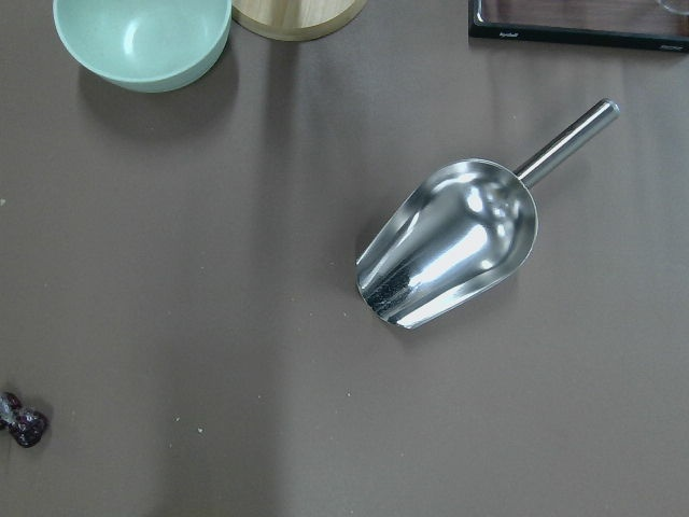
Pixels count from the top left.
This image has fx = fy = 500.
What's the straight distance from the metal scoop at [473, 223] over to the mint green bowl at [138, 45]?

approx 0.32 m

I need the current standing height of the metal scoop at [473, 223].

It stands 0.06 m high.

